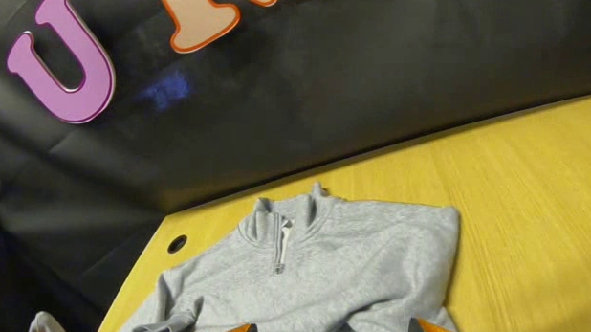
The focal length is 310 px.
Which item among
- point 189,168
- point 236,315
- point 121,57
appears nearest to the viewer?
point 236,315

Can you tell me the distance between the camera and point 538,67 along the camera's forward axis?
1.346 feet

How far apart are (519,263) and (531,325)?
0.083 meters

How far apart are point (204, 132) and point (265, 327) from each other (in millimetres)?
420

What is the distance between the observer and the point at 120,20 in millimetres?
430

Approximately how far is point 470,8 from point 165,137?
62.3 cm

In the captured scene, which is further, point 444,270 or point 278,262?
point 278,262

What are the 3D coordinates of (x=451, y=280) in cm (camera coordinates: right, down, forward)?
(16.3, 13.4, 27.0)

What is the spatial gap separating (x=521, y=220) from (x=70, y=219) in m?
0.906

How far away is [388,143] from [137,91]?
1.641 feet

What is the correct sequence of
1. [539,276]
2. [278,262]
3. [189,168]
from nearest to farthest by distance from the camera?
1. [539,276]
2. [278,262]
3. [189,168]

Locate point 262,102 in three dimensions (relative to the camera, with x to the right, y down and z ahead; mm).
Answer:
(-59, -127, 533)

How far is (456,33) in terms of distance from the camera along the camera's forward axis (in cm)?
41.5

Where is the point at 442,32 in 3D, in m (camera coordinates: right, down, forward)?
(0.229, -0.258, 0.419)

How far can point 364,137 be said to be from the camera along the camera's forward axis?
0.556 metres

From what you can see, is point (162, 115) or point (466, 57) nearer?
point (466, 57)

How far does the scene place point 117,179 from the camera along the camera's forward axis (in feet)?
2.041

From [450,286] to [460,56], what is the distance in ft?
1.352

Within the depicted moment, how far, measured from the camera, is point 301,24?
1.462 feet

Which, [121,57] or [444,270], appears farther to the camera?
[121,57]

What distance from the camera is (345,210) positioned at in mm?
430

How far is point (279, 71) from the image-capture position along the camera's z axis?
496 mm

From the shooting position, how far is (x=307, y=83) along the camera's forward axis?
504 millimetres
